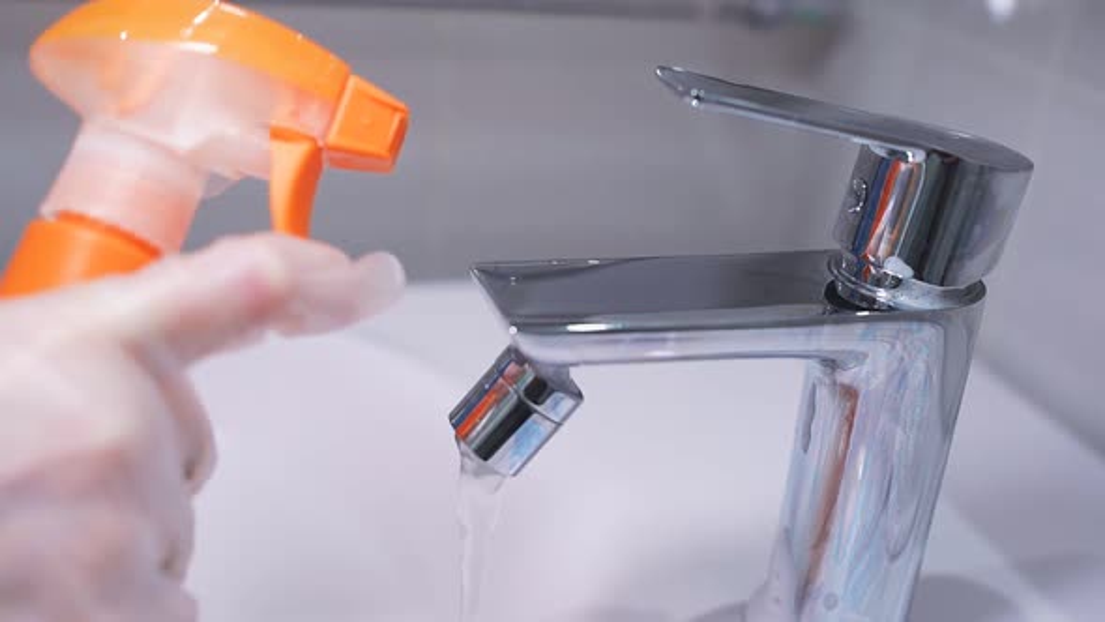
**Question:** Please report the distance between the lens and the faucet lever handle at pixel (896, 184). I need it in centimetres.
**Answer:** 44.6

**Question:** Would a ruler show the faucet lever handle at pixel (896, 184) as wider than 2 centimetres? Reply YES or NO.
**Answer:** YES

